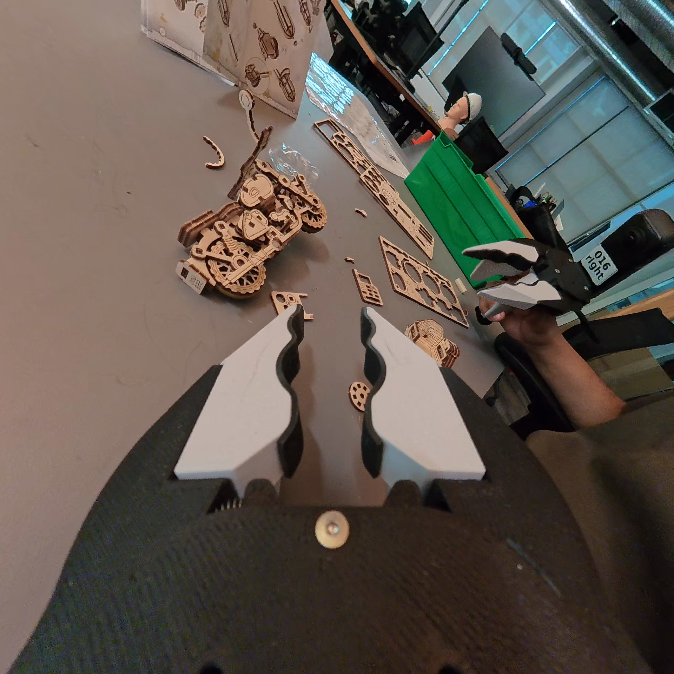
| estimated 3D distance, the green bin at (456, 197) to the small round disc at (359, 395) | 0.48 m |
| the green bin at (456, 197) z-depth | 0.52 m |
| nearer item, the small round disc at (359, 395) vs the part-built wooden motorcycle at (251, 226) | The part-built wooden motorcycle |
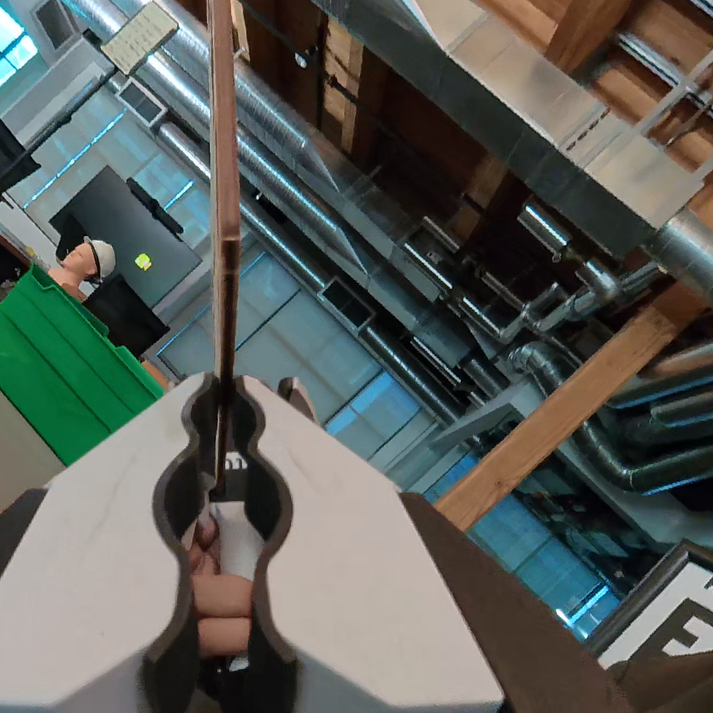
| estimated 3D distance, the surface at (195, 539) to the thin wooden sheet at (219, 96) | 0.25 m |
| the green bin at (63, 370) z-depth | 0.48 m |
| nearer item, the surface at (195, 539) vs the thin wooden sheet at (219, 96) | The thin wooden sheet at (219, 96) |
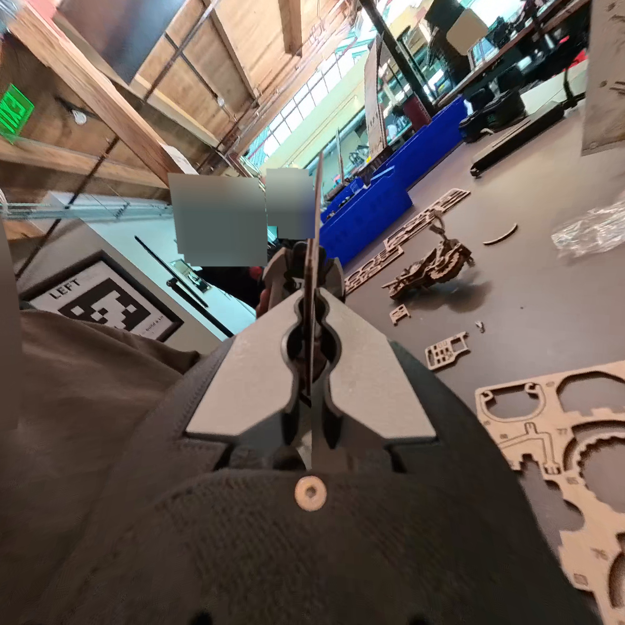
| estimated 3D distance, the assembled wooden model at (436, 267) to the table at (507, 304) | 0.08 m |
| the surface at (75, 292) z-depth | 0.70 m |
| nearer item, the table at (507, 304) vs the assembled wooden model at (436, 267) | The table |
